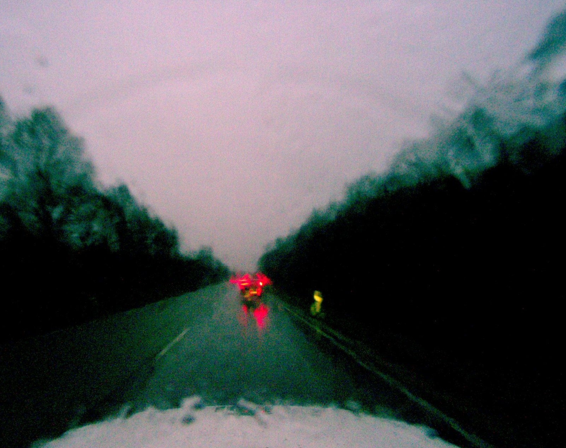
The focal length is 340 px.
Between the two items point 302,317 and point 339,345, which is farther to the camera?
point 302,317

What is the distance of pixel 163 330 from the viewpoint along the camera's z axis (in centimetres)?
929

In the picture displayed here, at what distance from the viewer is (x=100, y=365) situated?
5383mm

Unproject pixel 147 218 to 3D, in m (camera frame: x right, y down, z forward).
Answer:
(-15.85, -0.56, 39.08)

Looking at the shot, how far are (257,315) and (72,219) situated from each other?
13844 millimetres

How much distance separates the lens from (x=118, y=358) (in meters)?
5.91

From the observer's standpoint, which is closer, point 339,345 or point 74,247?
point 339,345

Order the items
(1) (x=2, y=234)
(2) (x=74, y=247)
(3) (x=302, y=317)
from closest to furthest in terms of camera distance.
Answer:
(3) (x=302, y=317)
(1) (x=2, y=234)
(2) (x=74, y=247)

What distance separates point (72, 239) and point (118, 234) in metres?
9.76

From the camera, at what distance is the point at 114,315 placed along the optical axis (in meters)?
13.5

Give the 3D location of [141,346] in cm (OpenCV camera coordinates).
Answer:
(-321, 276, 722)

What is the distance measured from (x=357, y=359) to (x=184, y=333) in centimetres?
475

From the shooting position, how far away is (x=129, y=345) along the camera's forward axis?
7259mm

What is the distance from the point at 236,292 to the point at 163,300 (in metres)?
5.11

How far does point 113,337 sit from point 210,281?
183 feet

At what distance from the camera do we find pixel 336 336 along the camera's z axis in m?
8.95

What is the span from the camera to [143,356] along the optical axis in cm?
606

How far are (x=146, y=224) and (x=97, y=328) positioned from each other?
103 ft

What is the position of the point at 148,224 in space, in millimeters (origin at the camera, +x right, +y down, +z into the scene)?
(-15732, 91, 39113)

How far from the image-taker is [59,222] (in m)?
22.2

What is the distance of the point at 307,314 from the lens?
14200 millimetres

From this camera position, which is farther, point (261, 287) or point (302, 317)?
point (261, 287)

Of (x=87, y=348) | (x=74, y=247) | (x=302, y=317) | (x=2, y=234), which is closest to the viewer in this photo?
(x=87, y=348)
